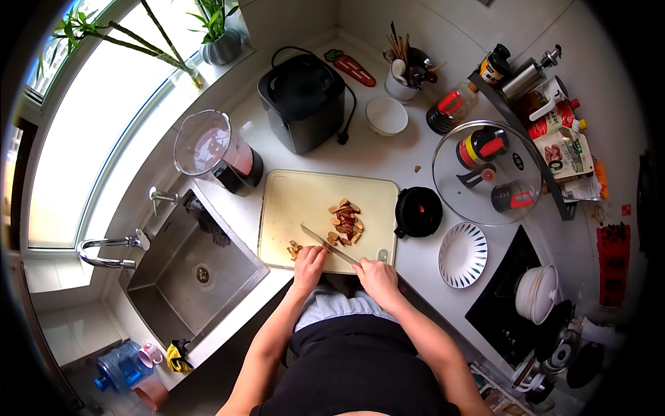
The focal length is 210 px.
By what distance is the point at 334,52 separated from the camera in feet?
2.154

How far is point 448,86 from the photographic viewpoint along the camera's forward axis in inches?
21.17

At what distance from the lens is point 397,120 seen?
576 mm

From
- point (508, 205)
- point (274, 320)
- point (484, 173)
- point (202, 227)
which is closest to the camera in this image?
point (274, 320)

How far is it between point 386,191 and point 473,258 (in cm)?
37.3

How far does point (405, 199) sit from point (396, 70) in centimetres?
38.3

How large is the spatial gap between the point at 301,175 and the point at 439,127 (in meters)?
0.480

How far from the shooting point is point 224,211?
1.937 feet

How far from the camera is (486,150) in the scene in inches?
19.27

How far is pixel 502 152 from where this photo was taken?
459 mm

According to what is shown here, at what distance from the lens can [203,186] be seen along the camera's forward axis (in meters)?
0.603

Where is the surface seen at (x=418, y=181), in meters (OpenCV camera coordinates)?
(0.279, -0.071, 0.612)

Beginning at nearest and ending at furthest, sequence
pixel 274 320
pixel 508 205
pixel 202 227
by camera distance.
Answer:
pixel 274 320 < pixel 508 205 < pixel 202 227

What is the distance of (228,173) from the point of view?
375 mm

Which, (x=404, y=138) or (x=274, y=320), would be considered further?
(x=404, y=138)

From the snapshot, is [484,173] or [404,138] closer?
[484,173]

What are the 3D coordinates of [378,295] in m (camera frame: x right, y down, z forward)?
(0.108, 0.194, 0.422)

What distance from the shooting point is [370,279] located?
1.449 ft

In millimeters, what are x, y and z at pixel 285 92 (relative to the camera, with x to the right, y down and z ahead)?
(-96, -252, 426)

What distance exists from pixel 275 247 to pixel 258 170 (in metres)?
0.225

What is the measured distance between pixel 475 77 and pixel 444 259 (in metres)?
0.525

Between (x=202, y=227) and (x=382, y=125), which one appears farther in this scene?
(x=202, y=227)

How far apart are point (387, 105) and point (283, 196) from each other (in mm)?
410
